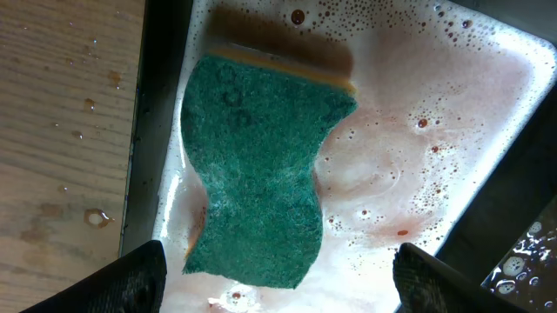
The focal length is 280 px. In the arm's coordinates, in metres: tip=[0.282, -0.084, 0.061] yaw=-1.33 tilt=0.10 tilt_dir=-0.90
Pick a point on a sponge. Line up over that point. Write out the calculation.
Sponge: at (257, 174)
Where the gripper would land: (269, 190)
Gap right in the picture ~ -0.006 m
Gap up in the picture ~ 0.010 m
Picture right, in the arm's axes = (cos(yaw), sin(yaw)) = (cos(-1.33), sin(-1.33)) = (0.238, -0.971)
Picture up, in the arm's axes = (-sin(yaw), cos(yaw)) = (0.971, 0.238)
Move = gap right * picture right + gap up * picture up = -0.006 * (0.238, -0.971) + 0.010 * (0.971, 0.238) = (0.008, 0.008) m
New position = tip + move = (0.282, -0.084) + (0.008, 0.008) = (0.290, -0.076) m
Length of the move = sqrt(0.008**2 + 0.008**2) = 0.011 m
Lined up before the move (within 0.02 m)? 0.011 < 0.02, so yes
